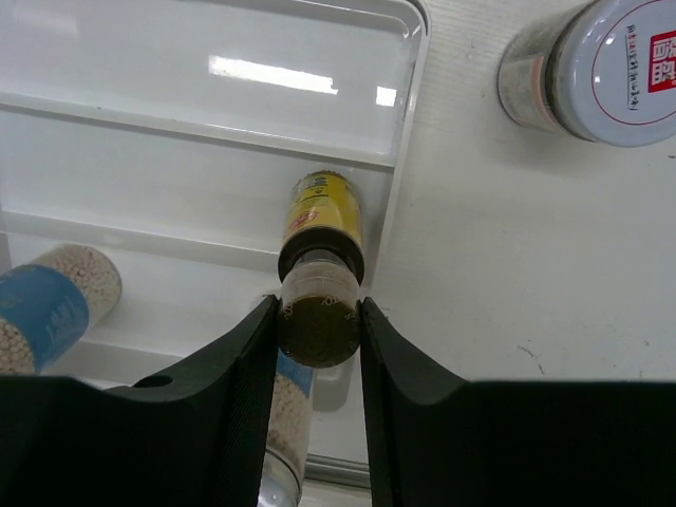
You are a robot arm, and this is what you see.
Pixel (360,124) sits 25.7 cm from the camera.
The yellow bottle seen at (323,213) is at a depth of 18.8 cm.
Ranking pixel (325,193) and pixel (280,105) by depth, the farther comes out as pixel (280,105).
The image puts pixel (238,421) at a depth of 8.4 cm.
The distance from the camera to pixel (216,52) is 24.4 cm.
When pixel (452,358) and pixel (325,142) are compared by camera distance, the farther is pixel (452,358).
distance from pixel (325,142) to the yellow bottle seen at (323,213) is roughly 9.1 cm
